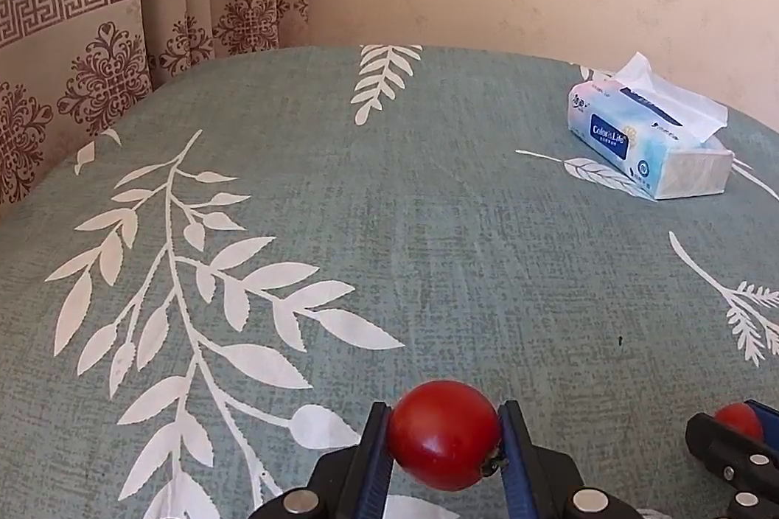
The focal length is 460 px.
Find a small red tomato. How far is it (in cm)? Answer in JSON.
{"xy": [443, 430], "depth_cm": 10.4}
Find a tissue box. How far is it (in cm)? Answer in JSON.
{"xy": [615, 120], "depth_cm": 31.3}
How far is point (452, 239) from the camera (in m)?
0.247
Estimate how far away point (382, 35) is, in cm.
94.5
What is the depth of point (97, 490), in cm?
12.5
